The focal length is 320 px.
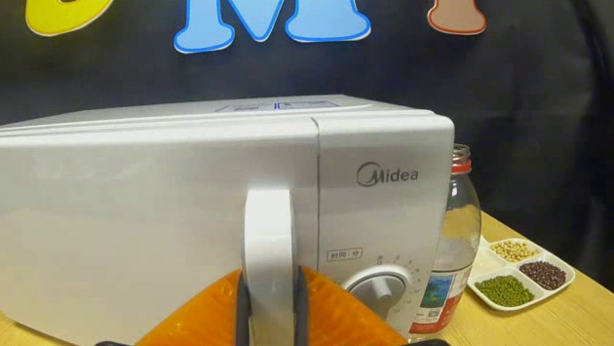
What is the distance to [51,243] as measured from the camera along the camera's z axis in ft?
0.431

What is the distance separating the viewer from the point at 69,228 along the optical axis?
12.9 cm

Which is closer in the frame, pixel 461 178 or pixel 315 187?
pixel 315 187

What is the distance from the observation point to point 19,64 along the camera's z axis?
42.0cm

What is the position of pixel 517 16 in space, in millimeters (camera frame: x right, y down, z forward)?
(453, -352, 477)

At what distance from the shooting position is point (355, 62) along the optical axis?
489 millimetres

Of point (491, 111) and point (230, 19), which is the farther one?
point (491, 111)

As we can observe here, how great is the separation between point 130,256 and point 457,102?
570 mm

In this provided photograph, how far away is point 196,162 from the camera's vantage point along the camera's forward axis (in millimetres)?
125

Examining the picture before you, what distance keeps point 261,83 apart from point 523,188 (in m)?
0.589

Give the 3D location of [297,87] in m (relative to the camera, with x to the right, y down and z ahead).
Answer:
(-0.013, -0.157, 0.493)

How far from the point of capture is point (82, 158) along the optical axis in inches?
4.68

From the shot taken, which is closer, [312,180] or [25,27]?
[312,180]

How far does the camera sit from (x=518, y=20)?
18.91 inches

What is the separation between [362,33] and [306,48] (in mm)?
98

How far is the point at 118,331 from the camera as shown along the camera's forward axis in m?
0.156

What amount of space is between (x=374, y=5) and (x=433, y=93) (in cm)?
20.2

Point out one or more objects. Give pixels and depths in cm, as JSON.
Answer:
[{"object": "white boxy microwave", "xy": [146, 221], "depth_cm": 13.1}]
